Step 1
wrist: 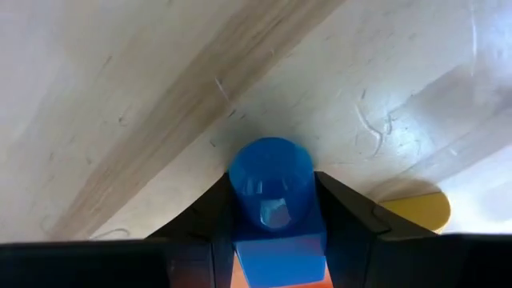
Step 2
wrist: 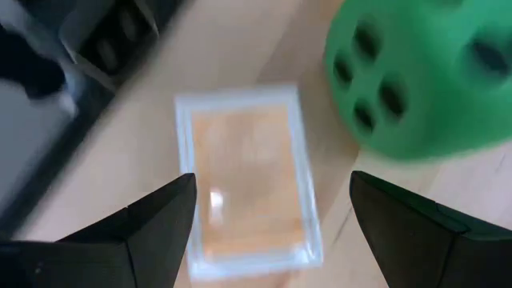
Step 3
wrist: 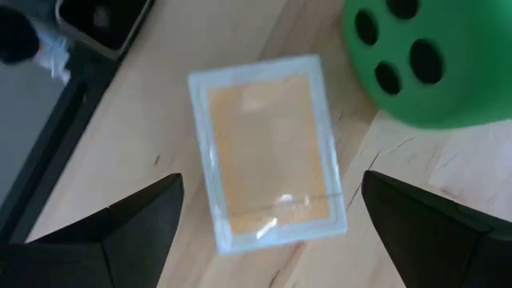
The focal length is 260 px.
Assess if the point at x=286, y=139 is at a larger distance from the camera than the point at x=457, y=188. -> No
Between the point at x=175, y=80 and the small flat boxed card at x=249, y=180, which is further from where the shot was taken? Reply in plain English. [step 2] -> That would be the point at x=175, y=80.
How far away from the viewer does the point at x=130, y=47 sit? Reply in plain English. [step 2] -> Roughly 0.138m.
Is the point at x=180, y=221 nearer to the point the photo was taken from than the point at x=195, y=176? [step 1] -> Yes
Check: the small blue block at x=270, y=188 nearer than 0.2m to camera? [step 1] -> Yes
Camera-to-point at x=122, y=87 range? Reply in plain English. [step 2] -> It's roughly 0.161m from the lens.
